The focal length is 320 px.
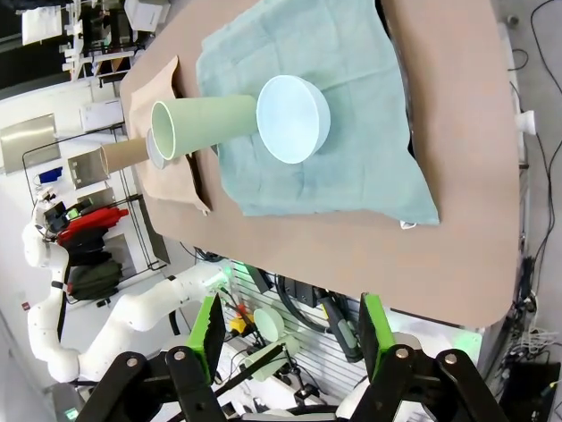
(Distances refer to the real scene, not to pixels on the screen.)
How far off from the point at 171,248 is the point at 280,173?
3.600 meters

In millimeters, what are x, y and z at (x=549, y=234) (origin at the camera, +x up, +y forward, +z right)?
(-80, 868, 955)

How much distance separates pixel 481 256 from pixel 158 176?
0.885 meters

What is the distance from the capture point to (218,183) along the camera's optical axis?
702 mm

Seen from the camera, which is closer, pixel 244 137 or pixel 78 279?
pixel 244 137

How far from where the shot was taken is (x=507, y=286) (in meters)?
0.299

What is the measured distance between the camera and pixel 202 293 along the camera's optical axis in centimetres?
110.6

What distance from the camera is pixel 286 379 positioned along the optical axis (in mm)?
1029

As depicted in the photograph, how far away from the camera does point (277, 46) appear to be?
0.440 meters

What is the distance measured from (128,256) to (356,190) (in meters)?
4.415

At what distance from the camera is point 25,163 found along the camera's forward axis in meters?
3.085

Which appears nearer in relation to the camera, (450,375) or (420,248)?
(450,375)

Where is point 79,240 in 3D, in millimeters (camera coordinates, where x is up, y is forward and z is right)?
(-359, 3562, -2562)

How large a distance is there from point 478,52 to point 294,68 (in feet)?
0.839

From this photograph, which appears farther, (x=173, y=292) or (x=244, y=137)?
(x=173, y=292)

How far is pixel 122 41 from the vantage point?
8.529ft

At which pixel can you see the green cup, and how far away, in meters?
(206, 125), 0.431 meters

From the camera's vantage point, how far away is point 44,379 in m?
3.361
